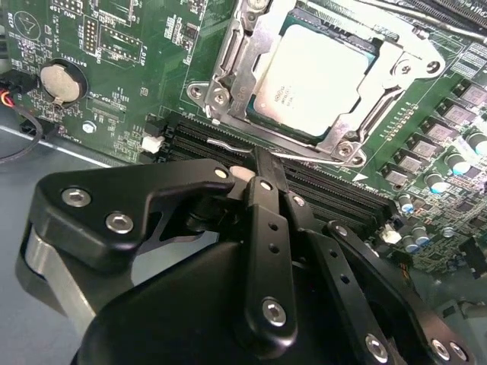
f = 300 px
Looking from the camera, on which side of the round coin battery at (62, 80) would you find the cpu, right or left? Right
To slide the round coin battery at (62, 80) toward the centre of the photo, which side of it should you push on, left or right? Left
